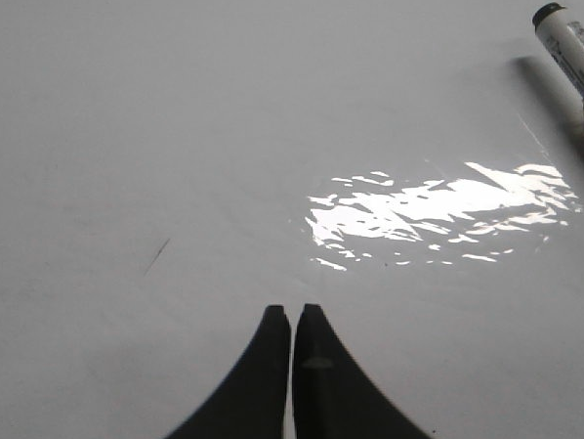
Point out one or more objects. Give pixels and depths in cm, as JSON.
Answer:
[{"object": "whiteboard", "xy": [126, 135], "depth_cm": 22.3}, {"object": "marker", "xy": [574, 48], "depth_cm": 20.5}]

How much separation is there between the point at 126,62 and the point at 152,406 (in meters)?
0.164

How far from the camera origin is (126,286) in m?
0.192

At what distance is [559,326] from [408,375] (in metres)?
0.059

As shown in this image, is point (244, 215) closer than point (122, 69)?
Yes

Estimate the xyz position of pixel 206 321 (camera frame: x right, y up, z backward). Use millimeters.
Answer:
(-33, -39, -186)

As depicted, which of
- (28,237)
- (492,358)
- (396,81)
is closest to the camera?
(492,358)

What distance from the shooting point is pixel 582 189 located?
0.203 m

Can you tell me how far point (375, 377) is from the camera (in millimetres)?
175

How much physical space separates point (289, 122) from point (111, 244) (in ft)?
0.311

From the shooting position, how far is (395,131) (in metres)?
0.220

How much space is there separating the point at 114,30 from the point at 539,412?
10.09 inches

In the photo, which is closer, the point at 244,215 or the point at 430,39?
the point at 244,215

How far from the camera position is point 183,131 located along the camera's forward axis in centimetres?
22.3

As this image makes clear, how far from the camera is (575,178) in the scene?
0.206 m

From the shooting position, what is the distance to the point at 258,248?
7.76 inches

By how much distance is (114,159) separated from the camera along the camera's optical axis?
0.218 metres

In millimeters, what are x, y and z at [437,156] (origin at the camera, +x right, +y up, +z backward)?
(64, 28, -213)
